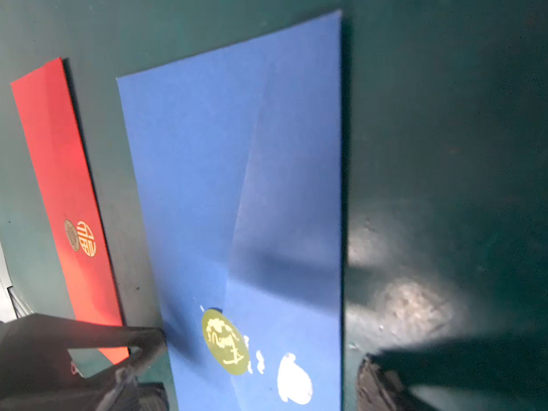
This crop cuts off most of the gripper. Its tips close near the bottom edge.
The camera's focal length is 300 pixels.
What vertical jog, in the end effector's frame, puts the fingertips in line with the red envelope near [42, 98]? 6cm up
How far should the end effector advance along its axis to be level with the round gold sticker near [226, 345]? 4cm
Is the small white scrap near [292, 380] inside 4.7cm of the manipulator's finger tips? Yes
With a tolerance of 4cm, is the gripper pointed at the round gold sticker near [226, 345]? Yes
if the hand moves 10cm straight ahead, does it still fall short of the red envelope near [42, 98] Yes
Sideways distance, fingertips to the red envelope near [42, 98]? 14cm to the left
